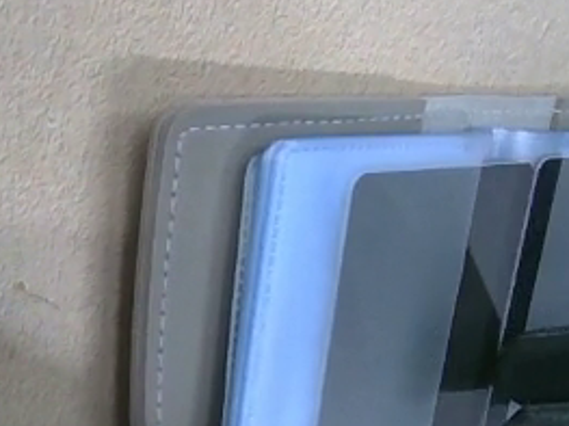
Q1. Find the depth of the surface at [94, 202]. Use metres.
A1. 0.133 meters

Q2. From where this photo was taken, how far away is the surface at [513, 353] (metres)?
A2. 0.191 meters

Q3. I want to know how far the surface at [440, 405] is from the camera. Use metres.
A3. 0.185 meters

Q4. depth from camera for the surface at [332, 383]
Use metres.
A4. 0.161 meters

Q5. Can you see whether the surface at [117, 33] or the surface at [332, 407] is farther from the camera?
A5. the surface at [332, 407]

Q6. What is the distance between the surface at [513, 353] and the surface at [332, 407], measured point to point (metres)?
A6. 0.047 meters

